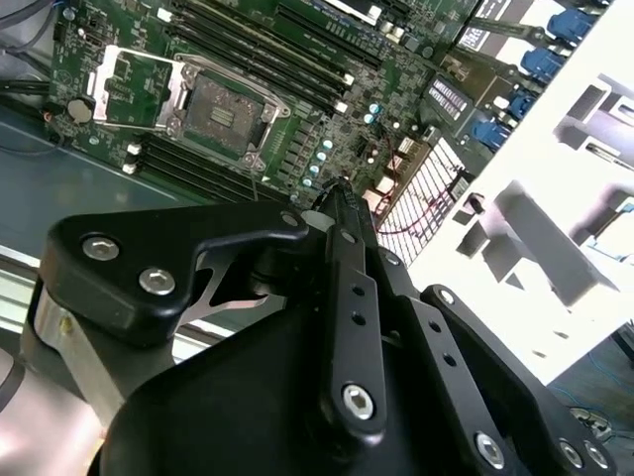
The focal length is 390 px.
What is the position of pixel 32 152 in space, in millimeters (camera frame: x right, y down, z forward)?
(-240, -70, 328)

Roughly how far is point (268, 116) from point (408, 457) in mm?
307

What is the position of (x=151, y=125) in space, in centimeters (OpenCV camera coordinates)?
(-14.6, -9.7, 34.6)

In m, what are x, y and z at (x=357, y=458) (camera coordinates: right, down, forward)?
(0.007, 0.036, 0.062)

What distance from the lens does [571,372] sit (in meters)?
1.697

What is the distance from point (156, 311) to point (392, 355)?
0.053 metres

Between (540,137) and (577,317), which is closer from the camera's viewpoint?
(540,137)

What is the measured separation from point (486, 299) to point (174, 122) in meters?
0.388

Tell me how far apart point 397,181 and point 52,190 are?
0.282 m

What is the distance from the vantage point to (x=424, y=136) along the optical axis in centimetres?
31.7

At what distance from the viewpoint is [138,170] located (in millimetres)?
357

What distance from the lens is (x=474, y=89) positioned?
0.234 meters

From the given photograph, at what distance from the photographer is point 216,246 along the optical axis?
0.094m

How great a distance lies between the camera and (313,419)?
0.064 m

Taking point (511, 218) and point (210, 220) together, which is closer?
point (210, 220)

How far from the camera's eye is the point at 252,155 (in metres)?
0.352

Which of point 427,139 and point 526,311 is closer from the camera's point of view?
point 427,139

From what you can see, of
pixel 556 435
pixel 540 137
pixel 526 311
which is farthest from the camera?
pixel 526 311

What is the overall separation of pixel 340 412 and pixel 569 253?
0.310 meters

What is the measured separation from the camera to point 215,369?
0.067 metres

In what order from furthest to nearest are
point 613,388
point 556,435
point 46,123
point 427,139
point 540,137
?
point 613,388 → point 46,123 → point 427,139 → point 540,137 → point 556,435

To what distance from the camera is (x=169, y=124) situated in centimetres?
33.9

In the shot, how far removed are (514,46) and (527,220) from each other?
0.507 ft
